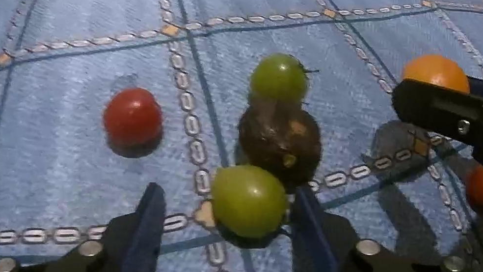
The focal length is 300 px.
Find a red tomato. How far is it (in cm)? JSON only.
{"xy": [133, 114], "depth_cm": 13.0}
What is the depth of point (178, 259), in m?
0.111
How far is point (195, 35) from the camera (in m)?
0.198
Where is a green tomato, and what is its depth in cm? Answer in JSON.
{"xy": [248, 196], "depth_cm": 10.7}
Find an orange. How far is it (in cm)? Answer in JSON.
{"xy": [439, 70], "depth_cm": 11.0}
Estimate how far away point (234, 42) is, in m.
0.195
